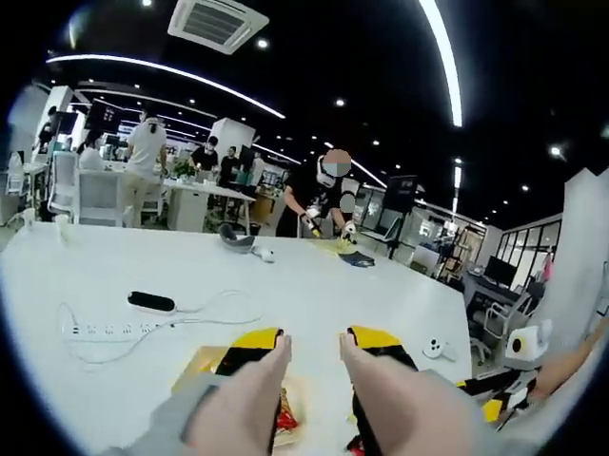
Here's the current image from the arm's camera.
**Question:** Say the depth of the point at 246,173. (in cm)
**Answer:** roughly 361.7 cm

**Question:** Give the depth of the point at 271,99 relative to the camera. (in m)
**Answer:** roughly 3.470 m

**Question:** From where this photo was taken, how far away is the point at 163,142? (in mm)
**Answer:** roughly 1472 mm

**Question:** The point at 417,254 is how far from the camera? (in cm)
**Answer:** roughly 466.3 cm

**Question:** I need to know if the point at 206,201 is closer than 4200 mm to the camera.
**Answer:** yes

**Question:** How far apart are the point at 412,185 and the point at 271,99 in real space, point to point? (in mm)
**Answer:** roughly 3502 mm

